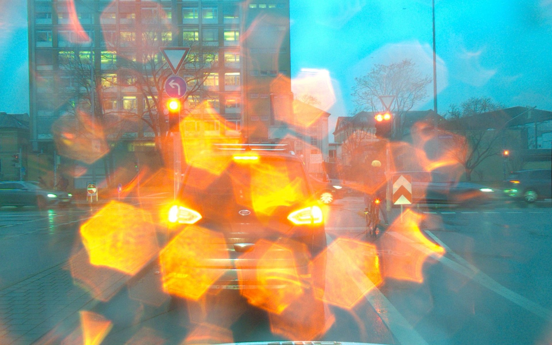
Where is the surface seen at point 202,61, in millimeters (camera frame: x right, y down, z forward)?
(-2114, -2804, 12603)

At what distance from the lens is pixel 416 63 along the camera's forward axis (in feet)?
49.9

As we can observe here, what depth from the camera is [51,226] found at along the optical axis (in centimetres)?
2727

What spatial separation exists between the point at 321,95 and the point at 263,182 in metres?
11.4

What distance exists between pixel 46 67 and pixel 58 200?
6027 centimetres

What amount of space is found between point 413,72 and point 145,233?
32.4 feet

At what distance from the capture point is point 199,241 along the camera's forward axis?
4.64m

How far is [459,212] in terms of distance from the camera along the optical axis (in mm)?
12115

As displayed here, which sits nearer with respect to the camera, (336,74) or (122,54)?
(122,54)

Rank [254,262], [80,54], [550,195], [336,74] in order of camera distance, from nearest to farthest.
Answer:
[254,262], [80,54], [336,74], [550,195]

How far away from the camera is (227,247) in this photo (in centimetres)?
469

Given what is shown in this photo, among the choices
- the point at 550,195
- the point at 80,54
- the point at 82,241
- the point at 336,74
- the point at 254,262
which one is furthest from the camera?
the point at 82,241

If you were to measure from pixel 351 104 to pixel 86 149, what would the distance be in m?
20.7

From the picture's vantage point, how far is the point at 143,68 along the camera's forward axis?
40.4 ft

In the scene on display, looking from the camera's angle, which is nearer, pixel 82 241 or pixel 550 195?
pixel 550 195

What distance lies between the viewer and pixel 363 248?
1249 cm

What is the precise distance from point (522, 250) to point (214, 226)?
6924mm

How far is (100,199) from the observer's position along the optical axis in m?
28.5

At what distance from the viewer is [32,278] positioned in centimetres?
617

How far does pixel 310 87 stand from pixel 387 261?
6309mm

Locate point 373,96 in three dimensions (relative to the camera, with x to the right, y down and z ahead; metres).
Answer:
(2.53, -1.89, 12.55)

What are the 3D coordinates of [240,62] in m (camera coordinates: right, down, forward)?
(-1.10, -2.80, 12.78)

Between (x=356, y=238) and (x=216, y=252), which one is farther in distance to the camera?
(x=356, y=238)
